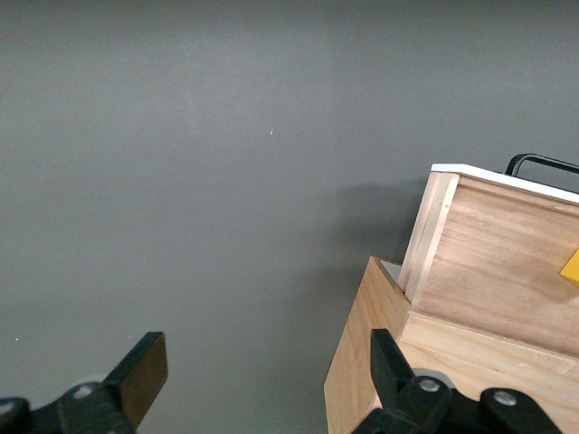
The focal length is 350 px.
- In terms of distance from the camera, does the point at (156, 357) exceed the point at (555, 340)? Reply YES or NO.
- NO
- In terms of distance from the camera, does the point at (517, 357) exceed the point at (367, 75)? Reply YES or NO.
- NO
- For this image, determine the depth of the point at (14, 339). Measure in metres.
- approx. 0.624 m
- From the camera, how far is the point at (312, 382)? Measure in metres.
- approx. 0.631 m
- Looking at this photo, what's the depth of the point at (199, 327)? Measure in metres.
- approx. 0.612 m
